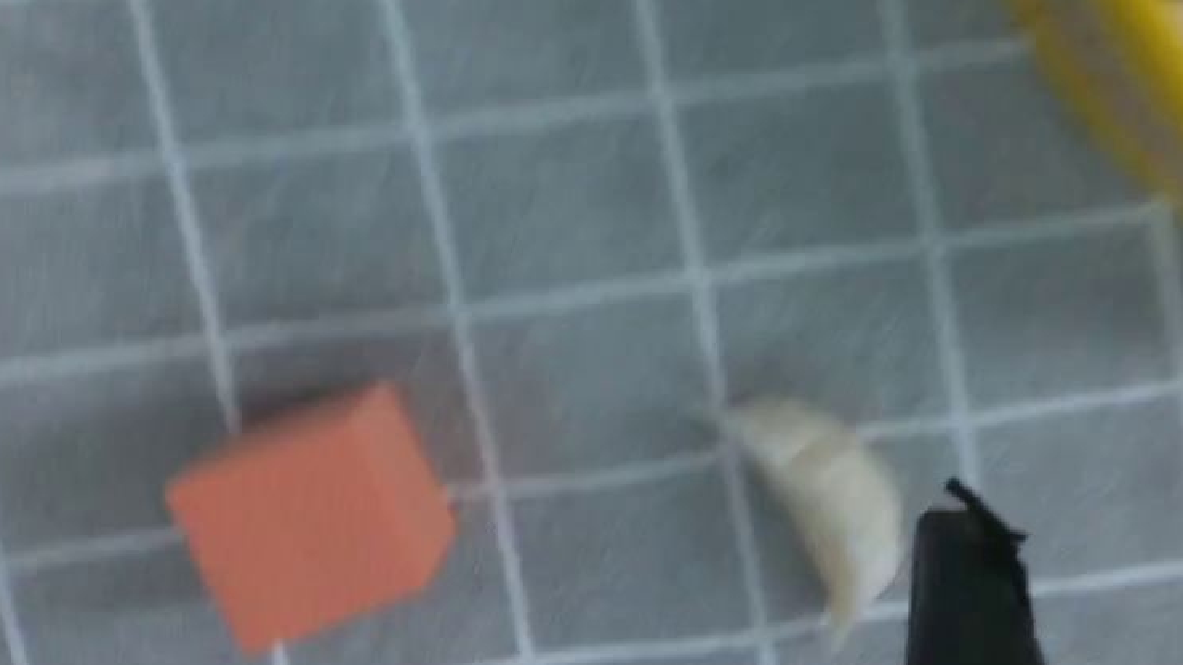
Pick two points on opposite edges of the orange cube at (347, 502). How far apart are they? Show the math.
Actual span ≈ 4.3 cm
Edge pixels: (200, 571), (428, 465)
Span in the image = sqrt((428 - 200)^2 + (571 - 465)^2) = 251 px
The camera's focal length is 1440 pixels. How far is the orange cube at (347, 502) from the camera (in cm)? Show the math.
Depth = focal length * actual span / span in the image = 1440 * 4.3 / 251 = 24.7 cm
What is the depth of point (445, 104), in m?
0.282
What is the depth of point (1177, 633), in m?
0.302
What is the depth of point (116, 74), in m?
0.279
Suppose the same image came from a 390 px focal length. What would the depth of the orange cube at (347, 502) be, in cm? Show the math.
Depth = focal length * actual span / span in the image = 390 * 4.3 / 251 = 6.7 cm
